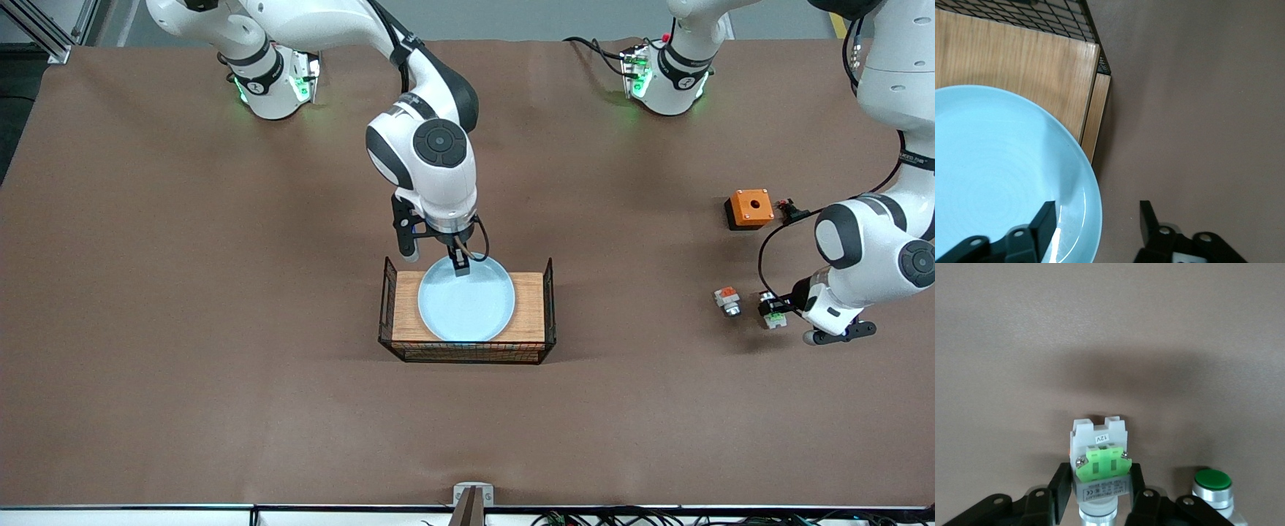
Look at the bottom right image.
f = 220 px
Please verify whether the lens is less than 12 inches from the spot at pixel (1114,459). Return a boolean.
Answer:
True
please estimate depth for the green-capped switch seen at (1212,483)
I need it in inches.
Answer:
6.1 inches.
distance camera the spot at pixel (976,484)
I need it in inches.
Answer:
6.9 inches.
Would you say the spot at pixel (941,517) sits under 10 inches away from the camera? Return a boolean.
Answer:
True
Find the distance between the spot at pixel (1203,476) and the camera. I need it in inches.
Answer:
6.4 inches.
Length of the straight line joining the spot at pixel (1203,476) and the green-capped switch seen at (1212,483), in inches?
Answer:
0.4 inches.
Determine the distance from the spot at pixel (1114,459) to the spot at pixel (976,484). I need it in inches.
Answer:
4.7 inches.
